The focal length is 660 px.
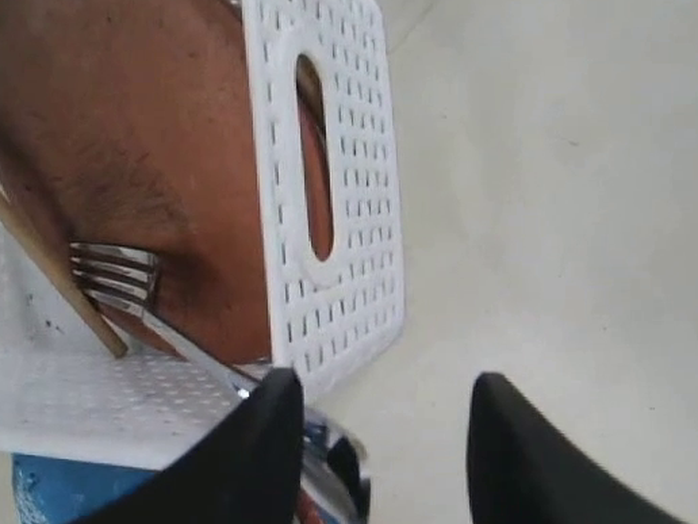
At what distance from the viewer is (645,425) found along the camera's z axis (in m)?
0.20

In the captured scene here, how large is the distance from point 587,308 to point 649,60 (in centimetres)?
7.4

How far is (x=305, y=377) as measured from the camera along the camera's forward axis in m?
0.16

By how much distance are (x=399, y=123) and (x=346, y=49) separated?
39 millimetres

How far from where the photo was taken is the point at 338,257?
183 millimetres

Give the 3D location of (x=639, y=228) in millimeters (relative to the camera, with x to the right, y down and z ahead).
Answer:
(85, -10, 194)

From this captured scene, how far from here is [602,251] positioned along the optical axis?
200 millimetres

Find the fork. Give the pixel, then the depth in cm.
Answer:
(115, 271), 26.0 cm

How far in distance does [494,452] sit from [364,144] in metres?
0.12

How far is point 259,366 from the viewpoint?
25.1 centimetres

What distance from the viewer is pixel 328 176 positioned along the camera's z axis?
0.18 metres

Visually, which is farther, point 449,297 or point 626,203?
point 449,297

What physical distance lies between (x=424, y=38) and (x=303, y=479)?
0.15m

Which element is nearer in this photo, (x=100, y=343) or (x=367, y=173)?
(x=367, y=173)

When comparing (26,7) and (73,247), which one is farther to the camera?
(73,247)

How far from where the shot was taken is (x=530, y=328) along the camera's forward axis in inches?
8.34

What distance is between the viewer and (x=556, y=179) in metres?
0.20

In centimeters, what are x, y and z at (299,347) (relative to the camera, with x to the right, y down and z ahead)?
(-1.2, 2.0, 15.8)
